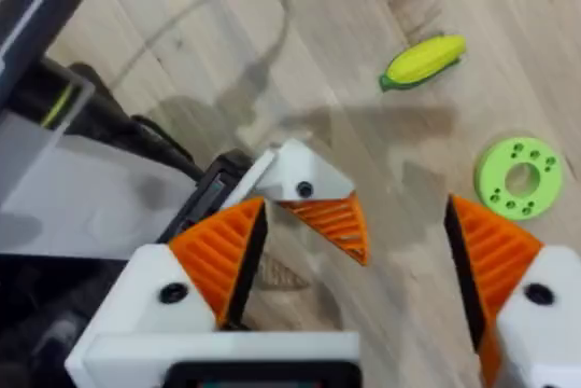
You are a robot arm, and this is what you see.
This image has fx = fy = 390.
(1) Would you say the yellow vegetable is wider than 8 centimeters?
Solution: No
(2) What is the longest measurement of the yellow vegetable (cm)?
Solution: Approximately 9.4 centimeters
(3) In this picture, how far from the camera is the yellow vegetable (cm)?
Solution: Approximately 37.8 centimeters
